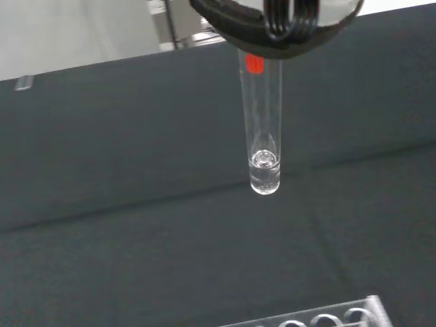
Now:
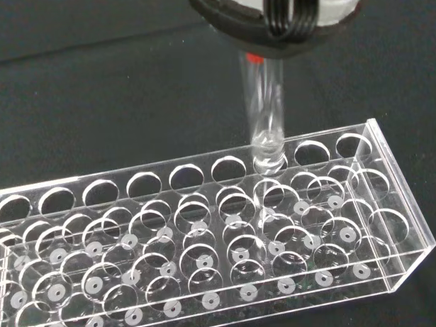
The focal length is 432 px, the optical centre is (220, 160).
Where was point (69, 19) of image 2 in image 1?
[117, 180]
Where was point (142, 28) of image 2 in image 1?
[177, 188]
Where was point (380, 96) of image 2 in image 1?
[379, 256]
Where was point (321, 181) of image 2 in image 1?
out of view
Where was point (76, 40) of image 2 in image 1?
[122, 199]
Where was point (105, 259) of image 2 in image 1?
out of view
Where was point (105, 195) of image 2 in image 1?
out of view
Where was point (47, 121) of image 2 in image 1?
[97, 275]
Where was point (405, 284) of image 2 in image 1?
out of view
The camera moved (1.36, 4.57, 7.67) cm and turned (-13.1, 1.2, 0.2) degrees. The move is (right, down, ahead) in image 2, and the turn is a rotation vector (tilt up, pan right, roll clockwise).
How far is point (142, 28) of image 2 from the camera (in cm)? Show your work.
Same point in image 1: (177, 188)
Lens distortion: small
Without the rotation = (177, 188) rotated by (13.1, -1.2, -0.2) degrees = (167, 89)
Shift in y = 89 − 28 = 61 px
Pixels from centre = 89 − 160 = -71 px
Depth = (focal length × move down − pixels from centre × move ahead) ÷ shift = (432 × 4.57 − (-71) × 7.67) ÷ 61 = (1974.24 − (-544.57)) ÷ 61 = 2518.81 ÷ 61 = 41.3 cm
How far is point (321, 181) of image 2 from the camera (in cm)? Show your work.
Same point in image 1: out of view, so can't triangulate
Depth ≈ 29.6 cm
